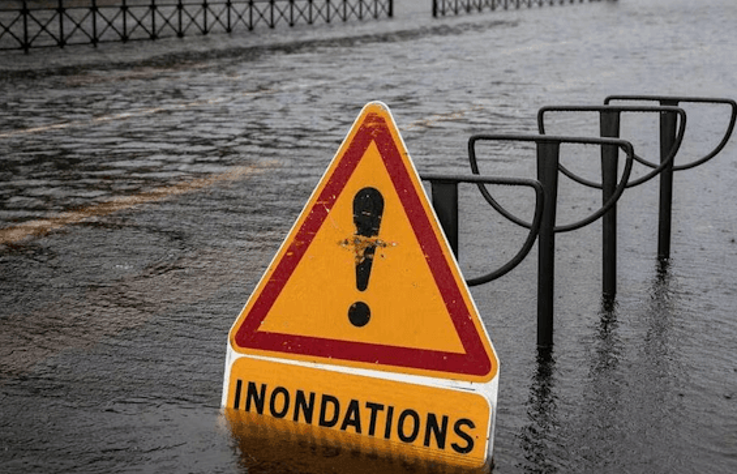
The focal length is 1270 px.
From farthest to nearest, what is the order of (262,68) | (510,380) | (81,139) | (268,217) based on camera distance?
(262,68), (81,139), (268,217), (510,380)

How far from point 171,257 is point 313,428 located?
295 centimetres

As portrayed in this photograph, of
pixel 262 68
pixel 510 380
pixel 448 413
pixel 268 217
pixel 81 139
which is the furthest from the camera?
pixel 262 68

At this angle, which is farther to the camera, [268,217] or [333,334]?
[268,217]

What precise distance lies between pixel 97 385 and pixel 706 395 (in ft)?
7.34

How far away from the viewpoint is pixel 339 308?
4.03 m

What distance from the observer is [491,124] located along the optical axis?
1292 centimetres

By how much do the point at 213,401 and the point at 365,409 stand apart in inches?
30.1

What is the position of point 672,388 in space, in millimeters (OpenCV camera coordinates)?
(1119, 557, 4695)

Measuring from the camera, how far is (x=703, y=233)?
7.52 meters

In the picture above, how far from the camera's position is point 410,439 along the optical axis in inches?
156

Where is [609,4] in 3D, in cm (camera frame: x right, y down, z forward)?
(917, -883, 4833)

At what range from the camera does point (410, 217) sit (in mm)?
3905

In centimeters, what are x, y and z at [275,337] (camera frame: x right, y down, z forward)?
(-30, 32, 412)

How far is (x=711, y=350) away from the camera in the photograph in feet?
16.9

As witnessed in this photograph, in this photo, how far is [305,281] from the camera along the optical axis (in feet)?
13.3

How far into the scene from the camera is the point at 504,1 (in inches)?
1845

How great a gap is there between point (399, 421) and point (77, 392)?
1363 millimetres

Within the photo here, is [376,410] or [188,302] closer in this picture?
[376,410]

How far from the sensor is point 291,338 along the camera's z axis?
410 cm

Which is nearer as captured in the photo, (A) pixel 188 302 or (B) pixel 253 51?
(A) pixel 188 302

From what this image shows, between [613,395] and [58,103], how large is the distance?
11720 millimetres

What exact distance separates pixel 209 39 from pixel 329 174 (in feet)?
78.3
